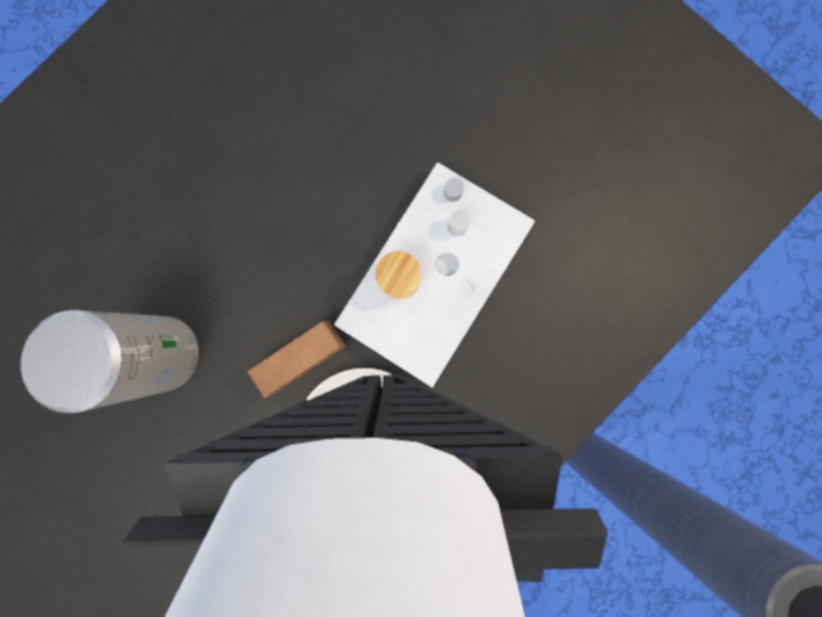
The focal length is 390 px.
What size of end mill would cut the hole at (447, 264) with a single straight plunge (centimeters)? 2
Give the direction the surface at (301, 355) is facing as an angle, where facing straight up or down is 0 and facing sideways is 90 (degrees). 0
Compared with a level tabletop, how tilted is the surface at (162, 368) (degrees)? 90
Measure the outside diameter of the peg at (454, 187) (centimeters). 2
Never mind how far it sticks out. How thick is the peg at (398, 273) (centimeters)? 4
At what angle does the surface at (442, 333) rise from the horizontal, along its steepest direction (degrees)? 0
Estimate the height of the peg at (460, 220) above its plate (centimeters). 2
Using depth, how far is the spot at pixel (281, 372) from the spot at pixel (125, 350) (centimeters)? 12
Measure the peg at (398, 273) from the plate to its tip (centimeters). 3
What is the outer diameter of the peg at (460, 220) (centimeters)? 2
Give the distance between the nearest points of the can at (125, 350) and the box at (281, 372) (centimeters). 6
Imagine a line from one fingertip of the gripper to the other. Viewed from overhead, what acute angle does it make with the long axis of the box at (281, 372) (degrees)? 33
